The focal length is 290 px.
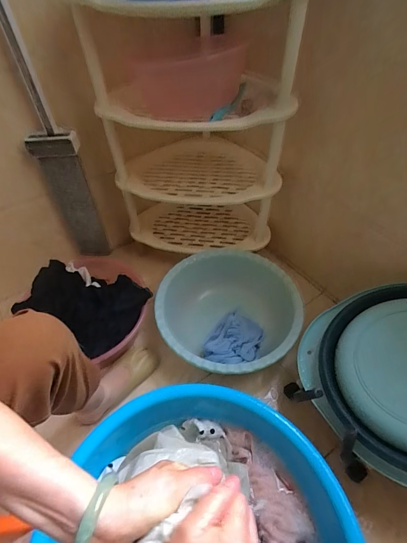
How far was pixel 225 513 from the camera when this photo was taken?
0.248 metres

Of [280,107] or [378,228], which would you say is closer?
[280,107]

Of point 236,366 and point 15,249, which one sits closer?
point 236,366

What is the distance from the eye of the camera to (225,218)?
41.78 inches

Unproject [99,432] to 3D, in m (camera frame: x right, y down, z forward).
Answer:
(-0.200, 0.308, 0.549)

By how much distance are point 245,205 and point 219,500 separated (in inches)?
35.83

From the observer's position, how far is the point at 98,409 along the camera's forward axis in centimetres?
69.4

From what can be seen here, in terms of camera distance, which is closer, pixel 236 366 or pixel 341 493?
pixel 341 493

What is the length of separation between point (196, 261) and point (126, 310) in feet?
0.880

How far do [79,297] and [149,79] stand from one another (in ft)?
1.798

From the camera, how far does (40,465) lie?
252mm

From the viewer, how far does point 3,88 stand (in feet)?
2.017

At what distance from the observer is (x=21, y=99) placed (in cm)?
64.2

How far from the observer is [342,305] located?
67.2 cm

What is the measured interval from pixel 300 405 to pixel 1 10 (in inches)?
39.42

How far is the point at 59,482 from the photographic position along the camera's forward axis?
247 millimetres

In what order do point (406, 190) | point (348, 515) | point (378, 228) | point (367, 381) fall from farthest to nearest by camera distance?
point (378, 228), point (406, 190), point (367, 381), point (348, 515)

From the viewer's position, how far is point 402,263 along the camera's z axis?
2.312 ft

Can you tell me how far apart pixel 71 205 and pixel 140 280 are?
0.295 metres

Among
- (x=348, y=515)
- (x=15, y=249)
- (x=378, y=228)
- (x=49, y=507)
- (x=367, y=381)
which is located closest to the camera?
(x=49, y=507)

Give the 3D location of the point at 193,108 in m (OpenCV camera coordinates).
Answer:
(-0.030, -0.458, 0.837)

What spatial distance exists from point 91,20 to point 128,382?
77.4cm

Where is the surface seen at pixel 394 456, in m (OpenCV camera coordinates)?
(0.315, 0.307, 0.495)
